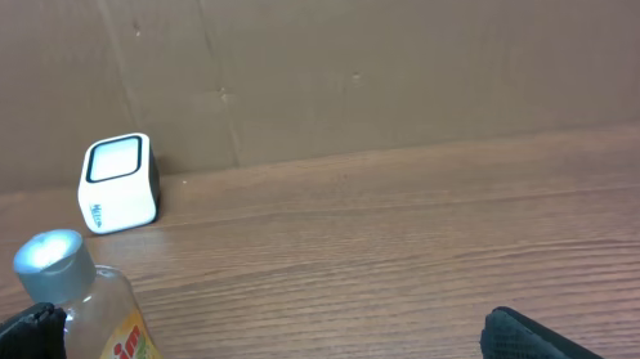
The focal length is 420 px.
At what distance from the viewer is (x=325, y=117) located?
0.61m

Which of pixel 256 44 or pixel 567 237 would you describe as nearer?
pixel 567 237

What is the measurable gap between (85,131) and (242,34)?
1.004ft

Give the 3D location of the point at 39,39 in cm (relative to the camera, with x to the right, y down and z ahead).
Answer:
(-41.1, -20.6, 57.1)

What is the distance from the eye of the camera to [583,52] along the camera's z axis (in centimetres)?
55.3

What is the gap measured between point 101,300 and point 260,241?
0.859 ft

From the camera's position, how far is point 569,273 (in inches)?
14.12

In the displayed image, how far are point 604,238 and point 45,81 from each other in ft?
2.40

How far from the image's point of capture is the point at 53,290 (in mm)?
182

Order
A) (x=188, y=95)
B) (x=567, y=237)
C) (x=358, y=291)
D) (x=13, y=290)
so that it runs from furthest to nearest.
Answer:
(x=188, y=95) → (x=13, y=290) → (x=567, y=237) → (x=358, y=291)

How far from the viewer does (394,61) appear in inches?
22.35

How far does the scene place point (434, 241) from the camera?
1.372ft

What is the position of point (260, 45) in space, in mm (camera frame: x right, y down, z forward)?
(-82, -184, 565)

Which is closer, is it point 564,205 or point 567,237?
point 567,237

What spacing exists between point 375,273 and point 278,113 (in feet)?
1.01

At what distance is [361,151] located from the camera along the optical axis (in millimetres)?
629

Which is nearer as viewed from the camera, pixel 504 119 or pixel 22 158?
pixel 504 119

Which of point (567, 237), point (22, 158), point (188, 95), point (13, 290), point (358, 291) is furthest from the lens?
point (22, 158)

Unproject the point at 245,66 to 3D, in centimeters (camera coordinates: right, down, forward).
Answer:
(-10.6, -15.9, 57.8)

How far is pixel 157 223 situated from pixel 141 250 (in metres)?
0.06

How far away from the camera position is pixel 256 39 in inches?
22.09

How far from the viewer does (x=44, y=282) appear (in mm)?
179

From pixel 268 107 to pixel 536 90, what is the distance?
0.36 metres
